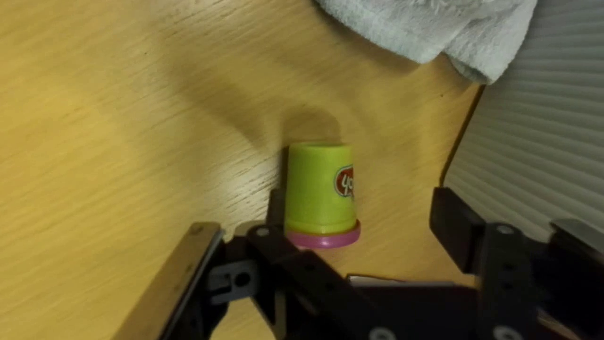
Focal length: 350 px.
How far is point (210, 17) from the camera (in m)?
0.188
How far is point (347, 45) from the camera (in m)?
0.207
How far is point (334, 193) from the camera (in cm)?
18.5
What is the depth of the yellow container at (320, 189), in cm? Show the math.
True span ~ 5.7 cm
Edge pixels: (322, 142), (322, 249)
Span in pixels = 249 - 142 = 107 px
Depth = focal length * true span / span in pixels = 350 * 5.7 / 107 = 18.6 cm
